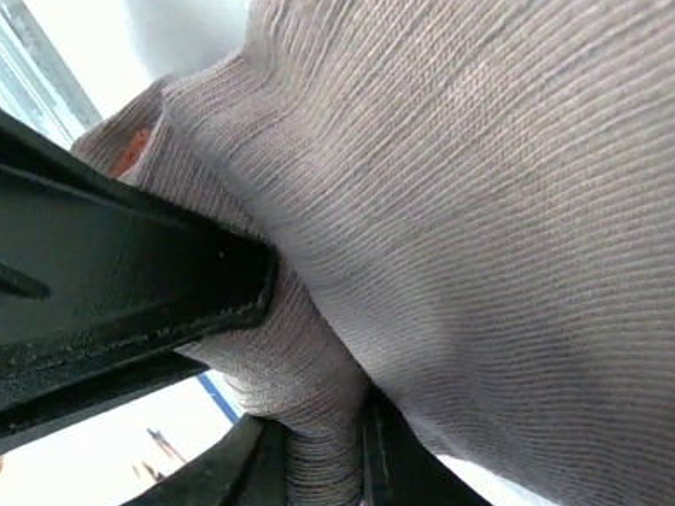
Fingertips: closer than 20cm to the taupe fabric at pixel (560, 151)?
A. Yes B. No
A
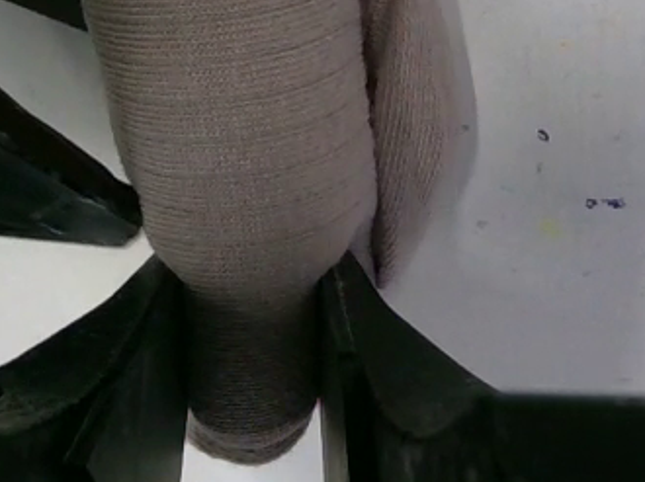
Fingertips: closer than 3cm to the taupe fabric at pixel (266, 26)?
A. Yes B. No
B
